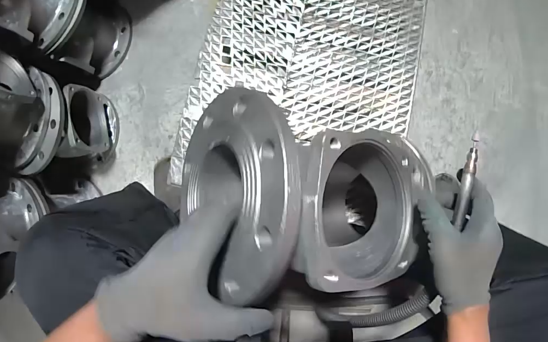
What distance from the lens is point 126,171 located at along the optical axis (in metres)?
0.81

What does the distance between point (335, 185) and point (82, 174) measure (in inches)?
28.81

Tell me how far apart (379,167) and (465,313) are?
0.633 ft

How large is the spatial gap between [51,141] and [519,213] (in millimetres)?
1097

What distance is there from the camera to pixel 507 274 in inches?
14.39

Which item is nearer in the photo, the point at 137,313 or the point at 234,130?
the point at 137,313

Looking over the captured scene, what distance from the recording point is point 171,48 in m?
0.79

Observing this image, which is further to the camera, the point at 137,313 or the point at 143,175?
the point at 143,175

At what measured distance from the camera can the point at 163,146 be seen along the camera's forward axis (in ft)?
2.62

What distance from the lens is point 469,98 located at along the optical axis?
2.402 feet

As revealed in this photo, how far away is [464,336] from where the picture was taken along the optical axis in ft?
0.92

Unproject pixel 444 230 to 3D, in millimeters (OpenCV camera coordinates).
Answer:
(180, 64, 319)

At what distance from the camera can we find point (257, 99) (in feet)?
0.94

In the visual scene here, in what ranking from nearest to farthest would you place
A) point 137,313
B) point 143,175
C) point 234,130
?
point 137,313 → point 234,130 → point 143,175

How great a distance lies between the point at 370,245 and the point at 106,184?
0.71 m

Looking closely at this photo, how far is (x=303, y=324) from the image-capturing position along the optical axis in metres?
0.78

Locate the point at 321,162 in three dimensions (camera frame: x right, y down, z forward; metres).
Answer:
(0.039, -0.007, 0.276)

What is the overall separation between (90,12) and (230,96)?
608mm

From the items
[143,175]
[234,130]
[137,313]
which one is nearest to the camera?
[137,313]

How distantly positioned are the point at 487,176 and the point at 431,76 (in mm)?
293

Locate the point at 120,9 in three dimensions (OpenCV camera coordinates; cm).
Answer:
(-43.7, -44.0, 77.8)

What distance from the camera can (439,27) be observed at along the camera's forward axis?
29.05 inches
